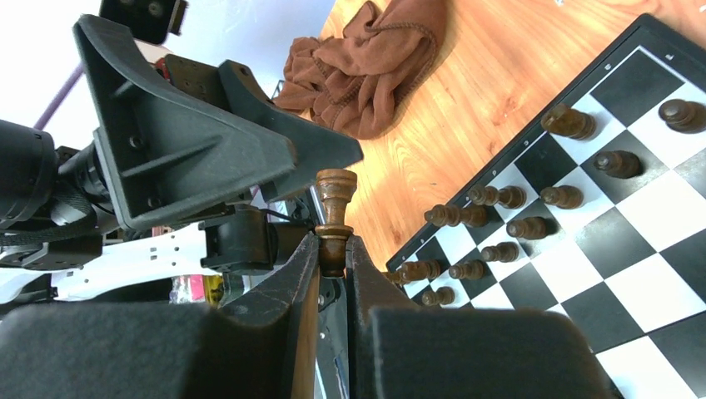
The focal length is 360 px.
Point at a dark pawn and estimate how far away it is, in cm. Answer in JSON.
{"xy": [616, 162], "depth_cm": 18.7}
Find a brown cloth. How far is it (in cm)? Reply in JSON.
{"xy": [351, 75], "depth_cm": 41.1}
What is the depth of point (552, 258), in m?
0.23
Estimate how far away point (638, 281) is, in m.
0.20
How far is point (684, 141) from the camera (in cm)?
18.2
